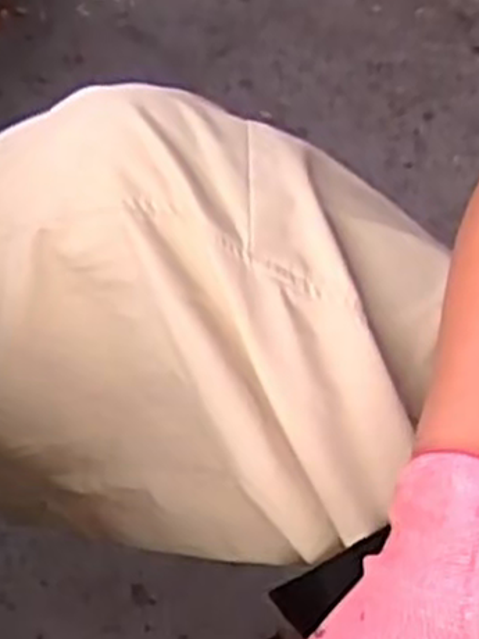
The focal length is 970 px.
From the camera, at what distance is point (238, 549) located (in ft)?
2.010

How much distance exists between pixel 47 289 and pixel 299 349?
16.2 cm

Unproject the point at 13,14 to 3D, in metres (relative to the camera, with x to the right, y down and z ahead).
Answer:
(-0.288, -0.386, 1.240)

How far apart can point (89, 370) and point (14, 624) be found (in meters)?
0.406

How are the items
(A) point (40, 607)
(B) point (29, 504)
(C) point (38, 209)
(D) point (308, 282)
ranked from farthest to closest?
1. (A) point (40, 607)
2. (B) point (29, 504)
3. (C) point (38, 209)
4. (D) point (308, 282)

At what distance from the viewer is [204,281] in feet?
1.665

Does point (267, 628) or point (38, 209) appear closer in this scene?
point (38, 209)

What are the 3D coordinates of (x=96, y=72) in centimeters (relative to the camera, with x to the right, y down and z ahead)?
(-17.3, -29.6, 117.8)

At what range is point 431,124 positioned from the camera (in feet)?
4.044

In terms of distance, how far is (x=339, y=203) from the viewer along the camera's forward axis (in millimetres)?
527

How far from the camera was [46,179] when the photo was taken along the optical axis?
0.547 m

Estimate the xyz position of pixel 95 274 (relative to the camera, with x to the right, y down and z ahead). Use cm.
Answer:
(-8.2, -2.5, 54.6)

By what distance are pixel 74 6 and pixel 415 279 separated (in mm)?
866

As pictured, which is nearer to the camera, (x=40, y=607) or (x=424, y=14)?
(x=40, y=607)

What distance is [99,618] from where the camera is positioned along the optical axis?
35.53 inches

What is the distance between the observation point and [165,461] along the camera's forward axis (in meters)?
0.607

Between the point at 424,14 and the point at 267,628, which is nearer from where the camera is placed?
the point at 267,628

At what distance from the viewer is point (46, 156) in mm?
549

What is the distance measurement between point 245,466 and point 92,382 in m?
0.128

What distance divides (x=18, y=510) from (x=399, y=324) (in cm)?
33.1

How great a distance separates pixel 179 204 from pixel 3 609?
1.776 feet

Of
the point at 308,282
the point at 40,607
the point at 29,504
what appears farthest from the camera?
the point at 40,607

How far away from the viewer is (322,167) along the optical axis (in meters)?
0.545
